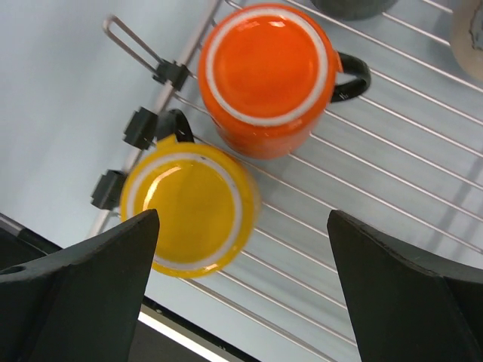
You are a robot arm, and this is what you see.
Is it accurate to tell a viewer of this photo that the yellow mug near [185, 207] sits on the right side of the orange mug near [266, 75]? no
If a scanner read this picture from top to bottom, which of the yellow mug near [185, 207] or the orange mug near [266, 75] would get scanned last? the yellow mug
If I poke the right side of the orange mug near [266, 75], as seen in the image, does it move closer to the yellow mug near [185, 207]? yes
